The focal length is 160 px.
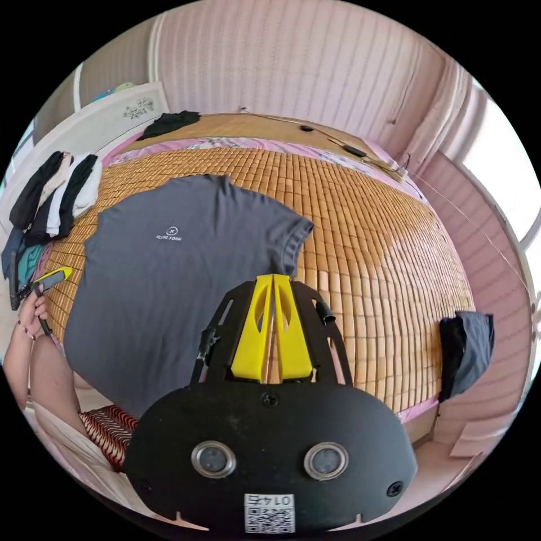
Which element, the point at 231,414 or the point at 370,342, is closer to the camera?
the point at 231,414

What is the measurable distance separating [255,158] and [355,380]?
72.4 centimetres

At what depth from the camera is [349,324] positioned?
0.852 ft

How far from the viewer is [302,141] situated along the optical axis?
686 millimetres

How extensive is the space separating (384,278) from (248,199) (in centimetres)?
38.9

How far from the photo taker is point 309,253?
32.0cm

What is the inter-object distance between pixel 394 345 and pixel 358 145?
1.359 m

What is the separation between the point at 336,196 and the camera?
1.441 feet

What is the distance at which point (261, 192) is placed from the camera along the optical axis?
408 millimetres

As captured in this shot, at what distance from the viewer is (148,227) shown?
32.4cm

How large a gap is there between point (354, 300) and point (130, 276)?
1.515 feet

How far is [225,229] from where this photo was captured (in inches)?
13.24

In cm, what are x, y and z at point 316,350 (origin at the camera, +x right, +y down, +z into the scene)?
(2.2, 3.3, 6.5)

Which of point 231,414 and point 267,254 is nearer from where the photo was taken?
point 231,414

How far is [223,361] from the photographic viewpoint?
0.061 metres

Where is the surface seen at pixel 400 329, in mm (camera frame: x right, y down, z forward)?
(285, 115, 261)

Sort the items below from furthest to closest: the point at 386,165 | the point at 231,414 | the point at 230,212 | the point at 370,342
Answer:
the point at 386,165 → the point at 230,212 → the point at 370,342 → the point at 231,414

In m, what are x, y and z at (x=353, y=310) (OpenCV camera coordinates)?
(0.163, 0.065, 0.274)

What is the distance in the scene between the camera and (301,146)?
635 millimetres

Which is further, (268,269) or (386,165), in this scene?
(386,165)

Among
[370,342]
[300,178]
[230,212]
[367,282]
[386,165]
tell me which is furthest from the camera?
[386,165]

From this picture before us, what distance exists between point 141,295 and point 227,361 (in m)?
0.293

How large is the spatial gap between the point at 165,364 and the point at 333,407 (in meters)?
0.265
